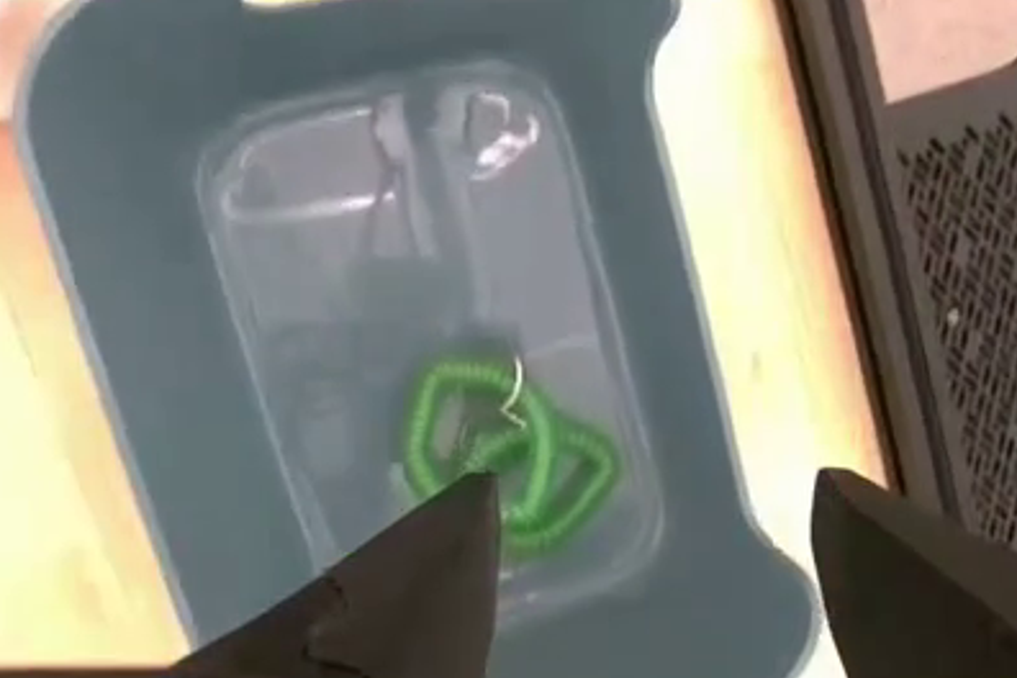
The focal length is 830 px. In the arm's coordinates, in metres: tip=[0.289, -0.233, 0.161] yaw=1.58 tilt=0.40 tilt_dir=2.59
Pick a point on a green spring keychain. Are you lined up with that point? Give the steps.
Green spring keychain: at (543, 445)
Where the gripper would land: (497, 411)
Gap right in the image ≈ 0.014 m
Gap up in the image ≈ -0.010 m
Image right, in the arm's axes = (cos(yaw), sin(yaw)) = (cos(1.58), sin(1.58)) = (-0.009, 1.000)
Image up, in the arm's axes = (-sin(yaw), cos(yaw)) = (-1.000, -0.009)
Move = gap right * image right + gap up * image up = 0.014 * (-0.009, 1.000) + (-0.010) * (-1.000, -0.009) = (0.010, 0.014) m
New position = tip + move = (0.289, -0.233) + (0.010, 0.014) = (0.299, -0.219) m
Length of the move = sqrt(0.010^2 + 0.014^2) = 0.017 m
Lined up (within 0.02 m)? 0.017 < 0.02, so yes
